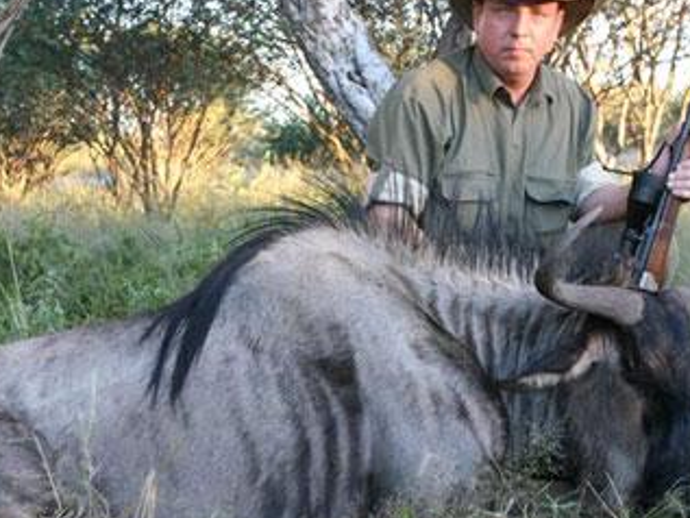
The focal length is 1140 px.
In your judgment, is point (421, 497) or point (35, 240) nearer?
point (421, 497)

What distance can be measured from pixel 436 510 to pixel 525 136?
6.22ft

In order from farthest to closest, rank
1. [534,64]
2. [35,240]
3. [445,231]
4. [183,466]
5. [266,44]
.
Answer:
[266,44] > [35,240] > [534,64] > [445,231] > [183,466]

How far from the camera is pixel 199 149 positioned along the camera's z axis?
994 cm

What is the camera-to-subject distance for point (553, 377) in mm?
3186

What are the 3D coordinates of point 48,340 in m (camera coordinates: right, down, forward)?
(-0.86, 0.24, 3.27)

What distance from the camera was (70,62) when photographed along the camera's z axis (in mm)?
9530

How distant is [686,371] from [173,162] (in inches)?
279

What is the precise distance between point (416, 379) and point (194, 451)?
643 millimetres

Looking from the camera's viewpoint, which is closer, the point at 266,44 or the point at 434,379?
the point at 434,379

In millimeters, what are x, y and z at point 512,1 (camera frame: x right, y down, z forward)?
(637, -980, 4395)

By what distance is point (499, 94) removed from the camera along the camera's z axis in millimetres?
4459

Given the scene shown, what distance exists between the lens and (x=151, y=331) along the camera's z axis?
3.22m

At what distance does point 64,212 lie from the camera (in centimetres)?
778

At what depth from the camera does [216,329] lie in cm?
316

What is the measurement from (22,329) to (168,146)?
16.9ft

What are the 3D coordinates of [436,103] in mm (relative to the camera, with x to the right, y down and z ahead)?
(349, -594, 4390)

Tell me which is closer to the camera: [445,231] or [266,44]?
[445,231]

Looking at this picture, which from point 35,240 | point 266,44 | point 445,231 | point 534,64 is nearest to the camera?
point 445,231

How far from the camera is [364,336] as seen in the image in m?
3.18

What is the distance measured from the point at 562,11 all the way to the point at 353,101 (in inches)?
59.9

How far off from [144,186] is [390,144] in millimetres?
5378

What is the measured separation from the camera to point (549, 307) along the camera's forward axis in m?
3.44
